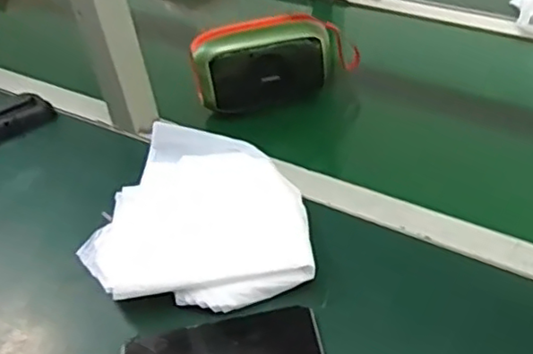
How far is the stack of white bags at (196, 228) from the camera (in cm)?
57.1
